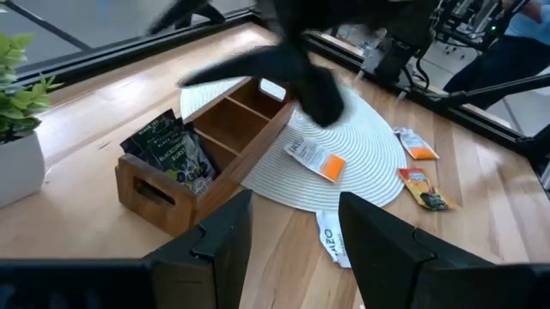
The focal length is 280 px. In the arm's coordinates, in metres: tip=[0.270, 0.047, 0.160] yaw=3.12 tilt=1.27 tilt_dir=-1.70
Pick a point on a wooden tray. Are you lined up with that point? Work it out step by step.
Wooden tray: at (239, 123)
Going straight down, the gripper lands: below the image
Error right in the image ≈ -0.023 m
Error up in the image ≈ 0.227 m
Image right, in the arm's axes = (cos(yaw), sin(yaw)) = (cos(3.12), sin(3.12)) = (-1.000, 0.022)
Image up, in the arm's axes = (-sin(yaw), cos(yaw)) = (-0.022, -1.000)
Move = error right × image right + error up × image up = -0.023 × (-1.000, 0.022) + 0.227 × (-0.022, -1.000) = (0.018, -0.228) m
New position = tip + move = (0.270, 0.047) + (0.018, -0.228) = (0.288, -0.181) m
Length of the move = √(0.018² + (-0.228)²) = 0.229 m
Lined up (within 0.02 m)? 0.229 ≥ 0.02, so no
